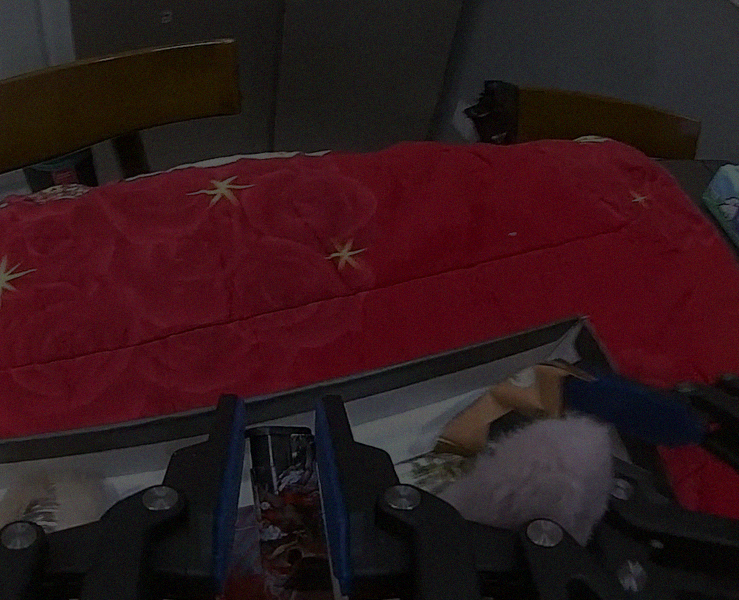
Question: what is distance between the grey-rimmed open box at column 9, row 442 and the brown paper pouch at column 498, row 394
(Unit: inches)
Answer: approx 6.0 inches

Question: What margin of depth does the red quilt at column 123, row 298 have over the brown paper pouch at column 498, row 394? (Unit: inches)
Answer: About 1.2 inches.

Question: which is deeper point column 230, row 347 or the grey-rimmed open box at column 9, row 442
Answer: Point column 230, row 347 is further away.

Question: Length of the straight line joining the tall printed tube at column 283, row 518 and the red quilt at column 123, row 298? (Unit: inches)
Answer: ~5.1 inches

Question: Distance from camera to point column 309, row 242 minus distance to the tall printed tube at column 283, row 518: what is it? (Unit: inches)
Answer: Approximately 4.8 inches.

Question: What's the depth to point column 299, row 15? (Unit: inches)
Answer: That's 33.4 inches.

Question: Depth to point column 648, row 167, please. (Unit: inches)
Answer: 14.7 inches, roughly.

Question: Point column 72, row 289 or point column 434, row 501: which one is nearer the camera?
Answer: Pretty sure it's point column 434, row 501.

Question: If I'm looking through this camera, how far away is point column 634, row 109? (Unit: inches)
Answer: Point column 634, row 109 sits about 20.9 inches away.

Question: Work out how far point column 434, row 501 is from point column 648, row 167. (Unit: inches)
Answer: It comes to 16.4 inches.

